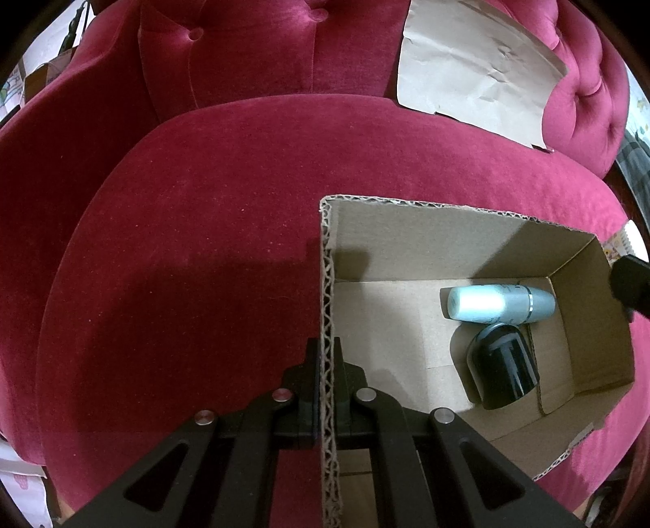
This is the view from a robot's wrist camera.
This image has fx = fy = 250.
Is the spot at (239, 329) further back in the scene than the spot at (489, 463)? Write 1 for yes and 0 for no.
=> 1
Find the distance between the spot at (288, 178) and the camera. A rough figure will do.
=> ~0.19 m
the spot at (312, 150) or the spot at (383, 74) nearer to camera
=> The spot at (312, 150)
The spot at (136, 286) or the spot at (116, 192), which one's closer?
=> The spot at (136, 286)
